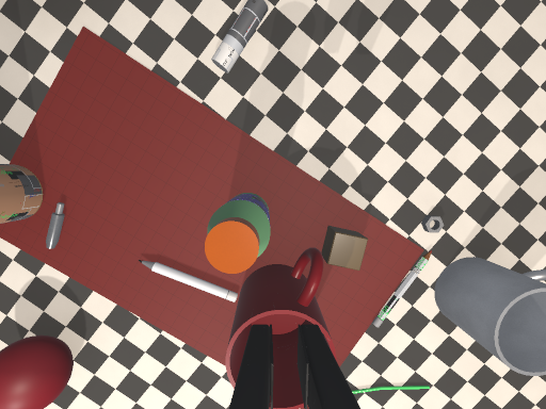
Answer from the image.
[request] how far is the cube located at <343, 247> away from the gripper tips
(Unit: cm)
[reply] 12.9 cm in a straight line.
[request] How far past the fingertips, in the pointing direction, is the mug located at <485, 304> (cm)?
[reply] About 8.2 cm, forward only.
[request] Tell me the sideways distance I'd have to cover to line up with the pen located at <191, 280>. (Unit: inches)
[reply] I'd say 3.3 in to the left.
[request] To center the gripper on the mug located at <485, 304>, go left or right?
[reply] I'd say right.
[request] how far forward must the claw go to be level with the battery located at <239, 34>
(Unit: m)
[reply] 0.129 m.
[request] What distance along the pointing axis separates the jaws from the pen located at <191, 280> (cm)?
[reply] About 13.4 cm, forward only.
